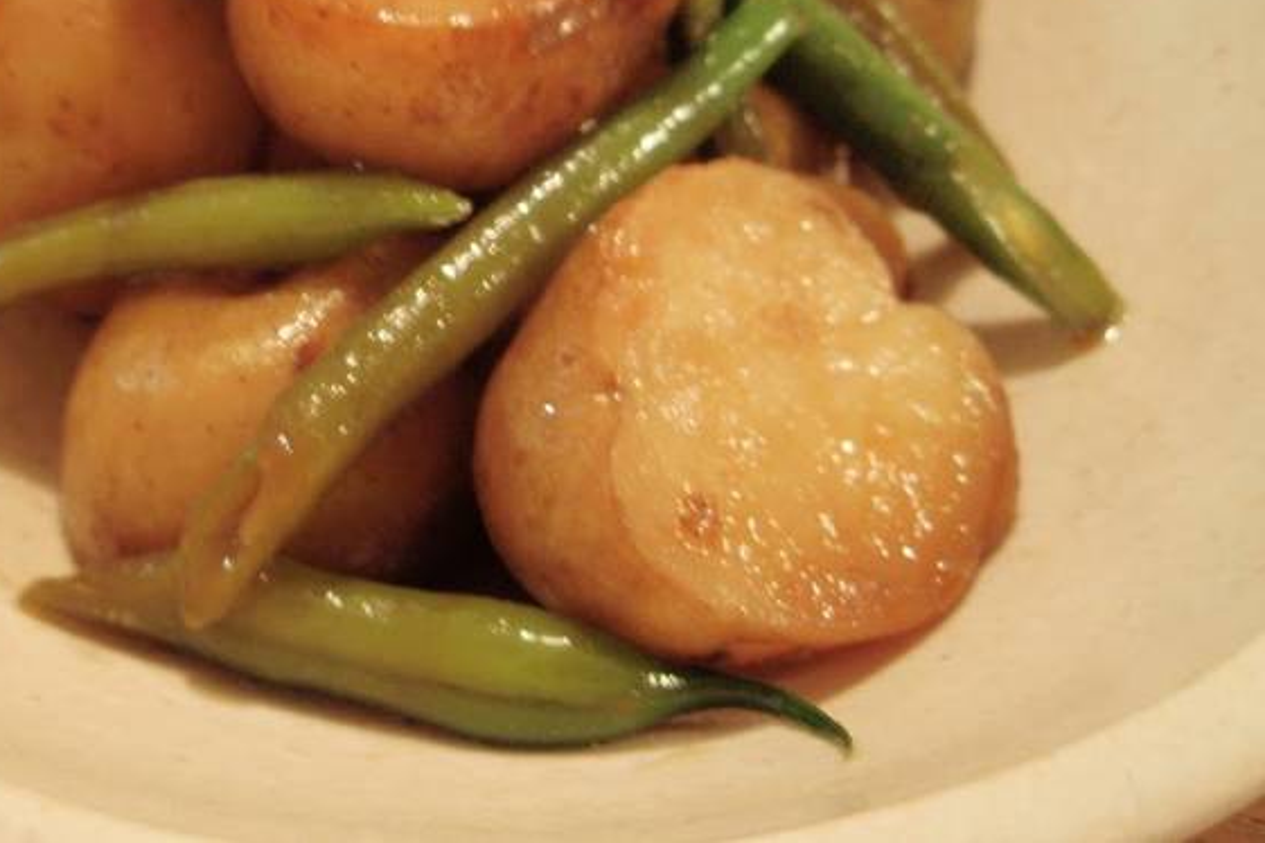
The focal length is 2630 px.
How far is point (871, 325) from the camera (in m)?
0.232
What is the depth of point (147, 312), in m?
0.244
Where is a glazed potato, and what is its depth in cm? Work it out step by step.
Pixel: (742, 431)
Opposite edges: (503, 359), (1009, 512)
Apparent span = √((1009 - 503)² + (512 - 359)²) = 529 px
Physical span ≈ 4.5 cm
Distance from the camera = focal length · physical span / apparent span = 2630 · 4.5 / 529 = 22.4 cm
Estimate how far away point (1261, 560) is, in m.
0.215
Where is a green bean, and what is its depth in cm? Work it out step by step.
Pixel: (425, 654)
Opposite edges: (32, 587), (844, 729)
Apparent span = √((844 - 32)² + (729 - 587)²) = 824 px
Physical span ≈ 7.0 cm
Distance from the camera = focal length · physical span / apparent span = 2630 · 7.0 / 824 = 22.3 cm
